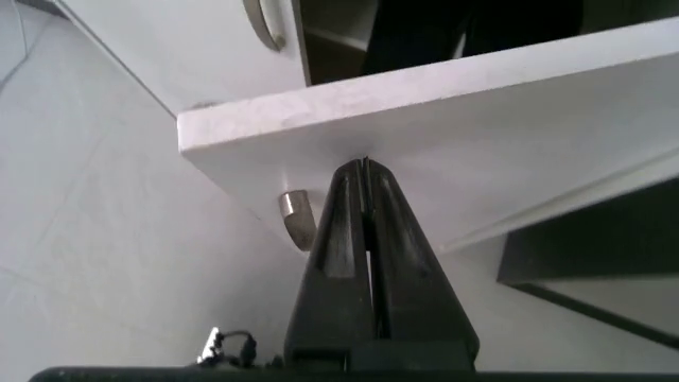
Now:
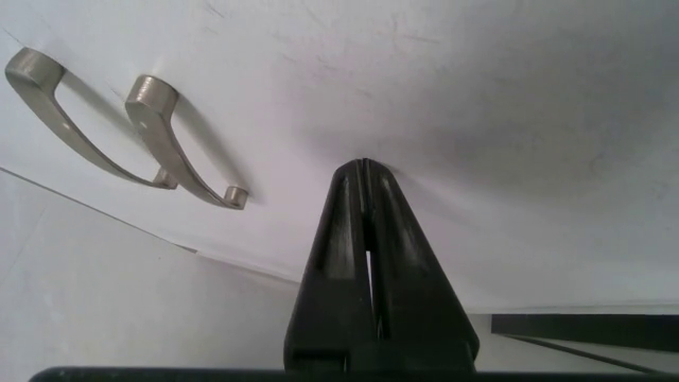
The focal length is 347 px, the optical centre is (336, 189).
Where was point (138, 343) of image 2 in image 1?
[184, 247]
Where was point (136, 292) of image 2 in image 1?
[184, 205]
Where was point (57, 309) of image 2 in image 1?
[119, 210]
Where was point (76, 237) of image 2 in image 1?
[136, 152]
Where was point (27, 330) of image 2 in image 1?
[94, 224]
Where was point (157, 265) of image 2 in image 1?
[204, 184]
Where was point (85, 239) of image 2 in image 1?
[143, 155]
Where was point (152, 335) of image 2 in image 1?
[196, 242]
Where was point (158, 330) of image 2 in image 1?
[201, 238]
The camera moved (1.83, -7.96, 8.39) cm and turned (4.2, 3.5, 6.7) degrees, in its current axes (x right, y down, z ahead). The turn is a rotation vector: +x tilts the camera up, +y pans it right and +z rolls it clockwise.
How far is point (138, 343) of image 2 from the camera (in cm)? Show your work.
In image 1: (184, 247)
Lens distortion: small
With the camera's turn undone = (184, 247) rotated by (-4.2, -3.5, -6.7) degrees = (165, 295)
Parallax in y = 295 − 343 = -48 px
Pixels from centre = 295 − 189 = 106 px
Depth = (focal length × move down − pixels from centre × move ahead) ÷ parallax = (347 × (-7.96) − 106 × 8.39) ÷ (-48) = (-2762.12 − 889.34) ÷ (-48) = -3651.46 ÷ (-48) = 76.1 cm
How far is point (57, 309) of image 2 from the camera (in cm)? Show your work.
In image 1: (119, 210)
Lens distortion: small
With the camera's turn undone = (119, 210) rotated by (-4.2, -3.5, -6.7) degrees = (92, 265)
Parallax in y = 265 − 309 = -44 px
Pixels from centre = 265 − 189 = 76 px
Depth = (focal length × move down − pixels from centre × move ahead) ÷ parallax = (347 × (-7.96) − 76 × 8.39) ÷ (-44) = (-2762.12 − 637.64) ÷ (-44) = -3399.76 ÷ (-44) = 77.3 cm
